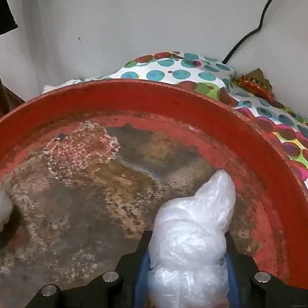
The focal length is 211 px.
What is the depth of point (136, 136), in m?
0.210
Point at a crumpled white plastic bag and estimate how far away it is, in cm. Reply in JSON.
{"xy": [189, 239], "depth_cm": 9.0}
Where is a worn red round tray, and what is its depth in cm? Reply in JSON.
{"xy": [289, 163], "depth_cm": 16.2}
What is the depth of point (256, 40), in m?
0.264
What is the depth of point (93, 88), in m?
0.201
